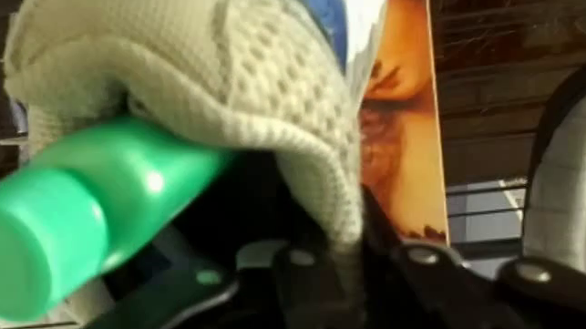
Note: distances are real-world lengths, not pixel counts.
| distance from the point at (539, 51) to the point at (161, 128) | 59 cm. |
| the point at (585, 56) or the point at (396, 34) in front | The point at (396, 34). |
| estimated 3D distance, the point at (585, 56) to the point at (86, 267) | 63 cm. |
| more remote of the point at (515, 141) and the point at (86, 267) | The point at (515, 141). |
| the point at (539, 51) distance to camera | 64 cm. |
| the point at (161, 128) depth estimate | 12 cm. |
